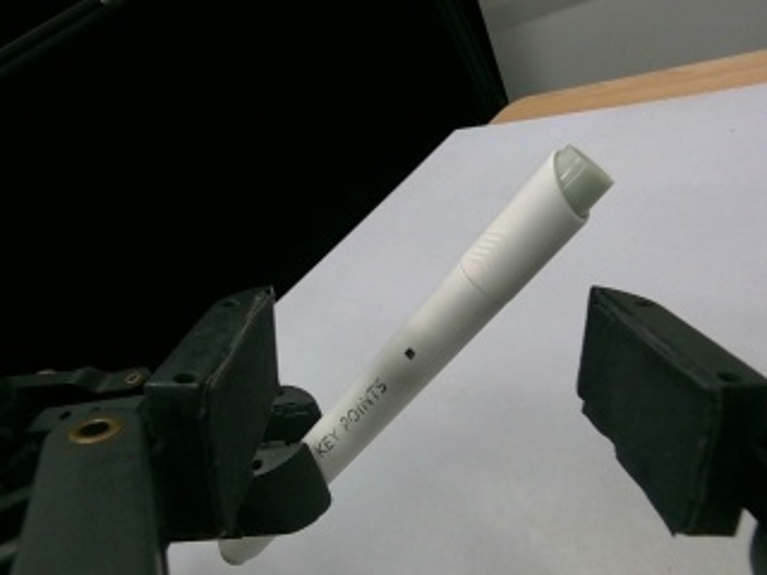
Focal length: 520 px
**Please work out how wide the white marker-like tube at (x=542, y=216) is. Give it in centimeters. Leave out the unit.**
1.1

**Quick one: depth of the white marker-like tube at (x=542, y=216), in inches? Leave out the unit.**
3.4

